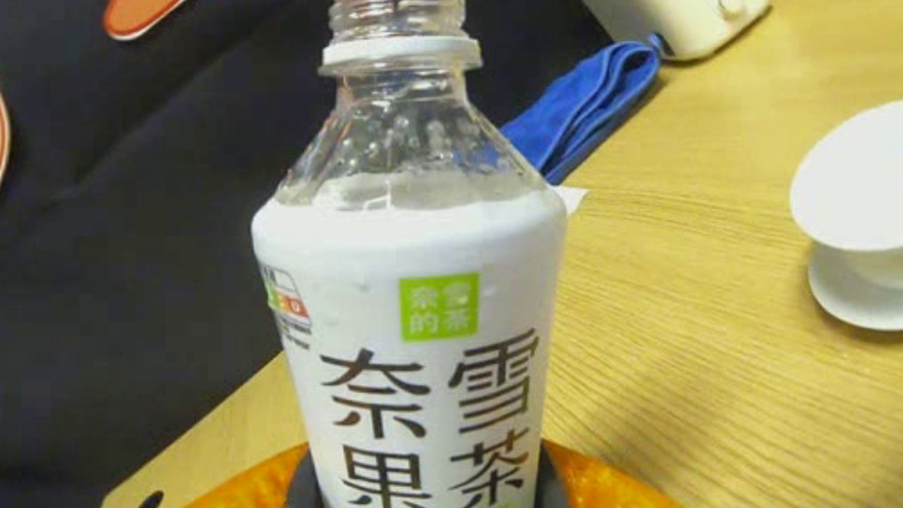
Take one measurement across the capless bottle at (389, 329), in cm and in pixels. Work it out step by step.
Physical span ~ 5.1 cm
Edge pixels: (277, 323), (550, 339)
Span in the image = sqrt((550 - 277)**2 + (339 - 323)**2) = 273 px
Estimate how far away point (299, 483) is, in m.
0.118
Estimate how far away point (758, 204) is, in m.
0.305
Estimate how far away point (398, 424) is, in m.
0.097
